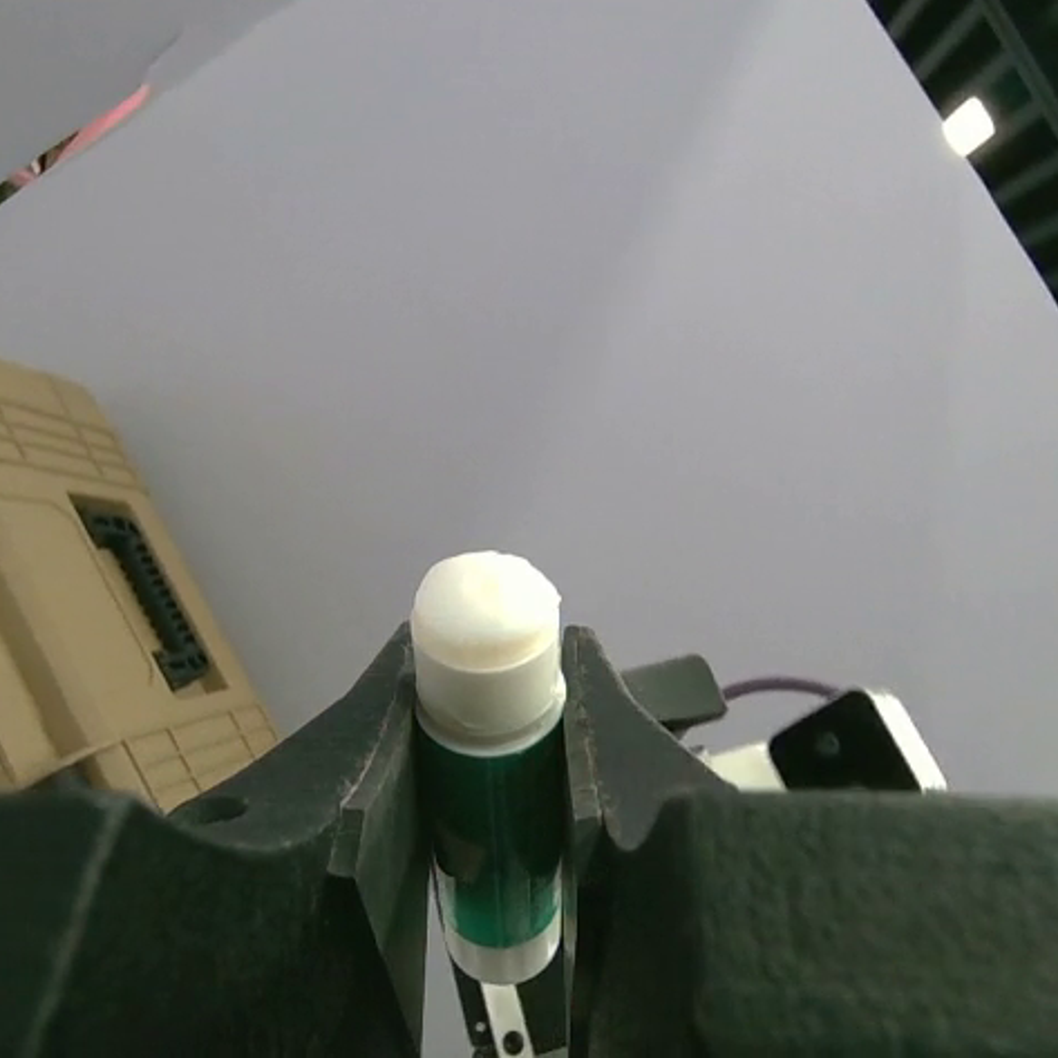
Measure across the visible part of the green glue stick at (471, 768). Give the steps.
Physical size: about 1.4 cm
Opposite edges: (419, 771), (562, 765)
Size in the image = sqrt((562 - 419)^2 + (771 - 765)^2) = 143 px
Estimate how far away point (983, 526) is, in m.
0.73
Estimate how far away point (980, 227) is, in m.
0.72
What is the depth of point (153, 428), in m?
0.79
